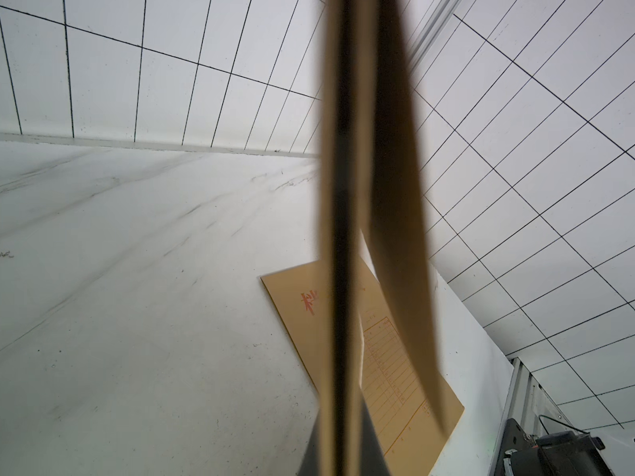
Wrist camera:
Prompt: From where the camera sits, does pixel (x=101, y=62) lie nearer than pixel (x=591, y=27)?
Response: yes

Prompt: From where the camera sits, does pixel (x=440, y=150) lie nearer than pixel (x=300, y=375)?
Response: no

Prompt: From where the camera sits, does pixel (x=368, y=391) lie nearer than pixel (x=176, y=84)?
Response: yes

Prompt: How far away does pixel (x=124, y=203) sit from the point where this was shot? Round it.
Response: 38 centimetres

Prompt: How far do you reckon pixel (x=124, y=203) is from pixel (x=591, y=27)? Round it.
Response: 84 centimetres

